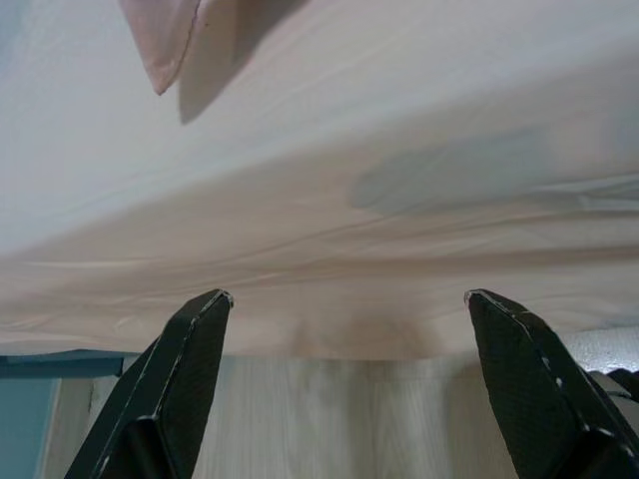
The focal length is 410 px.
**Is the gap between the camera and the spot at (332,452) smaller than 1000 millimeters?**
yes

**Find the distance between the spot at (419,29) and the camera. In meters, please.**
around 0.131 meters

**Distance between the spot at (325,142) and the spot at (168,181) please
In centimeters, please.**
around 7.5 centimeters

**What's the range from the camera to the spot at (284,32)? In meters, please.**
around 0.161 meters

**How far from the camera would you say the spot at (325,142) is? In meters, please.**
around 0.150 meters

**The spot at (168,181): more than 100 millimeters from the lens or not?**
yes

